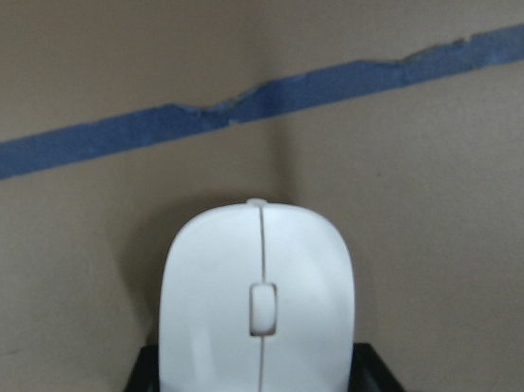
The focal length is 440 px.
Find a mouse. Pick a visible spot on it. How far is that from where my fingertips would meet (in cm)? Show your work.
Where the fingertips would meet: pixel (254, 364), depth ~ 16.0 cm
Mouse: pixel (256, 315), depth ~ 13.1 cm
Forward = object depth - fingertip depth = 13.1 - 16.0 = -2.9 cm
Right of the fingertips ~ -0.1 cm
Down from the fingertips ~ -2.5 cm
Total distance = sqrt(forward**2 + right**2 + down**2) = sqrt((-2.9)**2 + (-0.1)**2 + (-2.5)**2) = 3.8 cm
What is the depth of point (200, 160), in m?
0.133
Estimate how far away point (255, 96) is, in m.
0.128
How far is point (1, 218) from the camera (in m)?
0.131
